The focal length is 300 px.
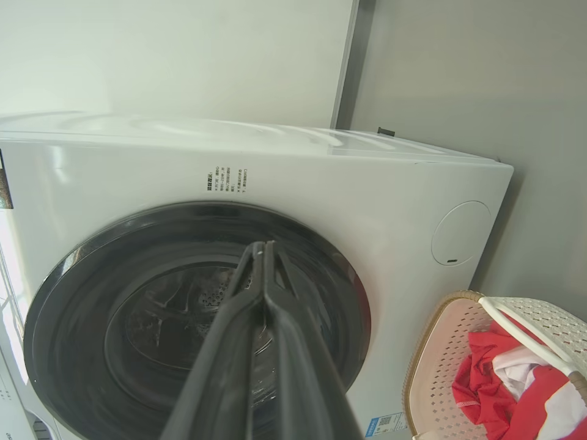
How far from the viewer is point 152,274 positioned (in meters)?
0.408

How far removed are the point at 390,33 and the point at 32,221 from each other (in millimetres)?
961

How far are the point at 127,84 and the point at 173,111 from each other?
0.132 m

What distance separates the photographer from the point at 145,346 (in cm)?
46.9

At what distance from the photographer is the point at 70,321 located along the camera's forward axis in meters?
0.375

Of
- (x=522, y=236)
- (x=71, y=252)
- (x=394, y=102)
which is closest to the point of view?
(x=71, y=252)

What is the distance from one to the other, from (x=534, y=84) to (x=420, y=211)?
276 mm

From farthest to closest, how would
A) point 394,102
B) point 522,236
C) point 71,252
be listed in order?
point 394,102 → point 522,236 → point 71,252

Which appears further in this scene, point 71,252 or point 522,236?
point 522,236

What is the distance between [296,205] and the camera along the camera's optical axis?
0.414 metres

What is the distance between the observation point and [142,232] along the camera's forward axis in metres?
0.365

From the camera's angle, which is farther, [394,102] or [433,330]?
[394,102]

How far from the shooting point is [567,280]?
0.424 metres

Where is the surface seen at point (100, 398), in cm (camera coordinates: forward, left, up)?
(42.8, 30.1, -27.9)

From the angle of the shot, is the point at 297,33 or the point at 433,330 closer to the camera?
the point at 433,330

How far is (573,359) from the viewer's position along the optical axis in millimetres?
301

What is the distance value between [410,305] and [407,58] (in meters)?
0.642

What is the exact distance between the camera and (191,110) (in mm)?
881

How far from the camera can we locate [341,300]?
0.459 metres

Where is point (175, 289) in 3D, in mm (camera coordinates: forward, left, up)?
(450, 183, -108)

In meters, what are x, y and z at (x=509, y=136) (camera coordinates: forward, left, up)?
(0.533, -0.366, 0.141)

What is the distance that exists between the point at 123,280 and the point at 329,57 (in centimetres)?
84.9

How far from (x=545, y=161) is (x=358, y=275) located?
32.8 centimetres
